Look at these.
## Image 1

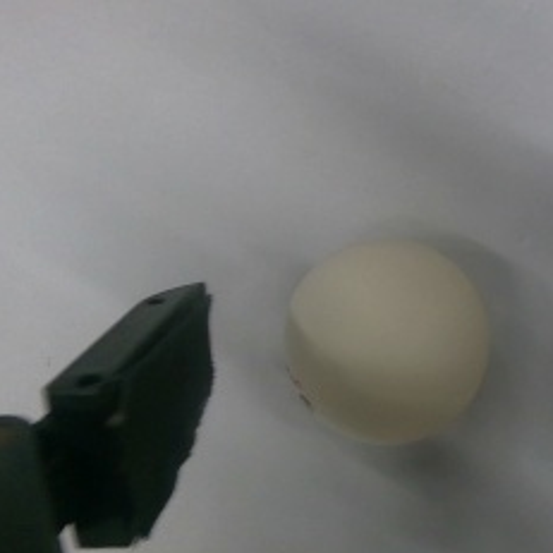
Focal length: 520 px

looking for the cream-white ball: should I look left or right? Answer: right
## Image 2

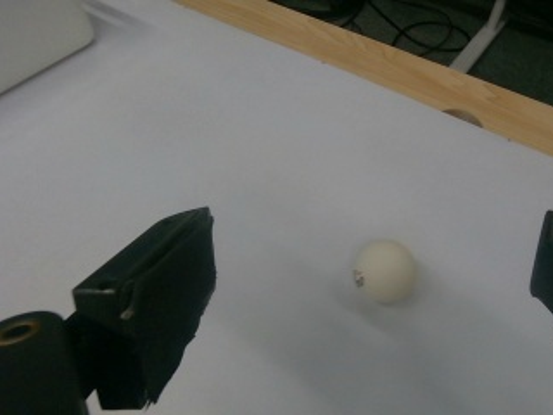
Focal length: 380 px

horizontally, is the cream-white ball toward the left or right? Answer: right
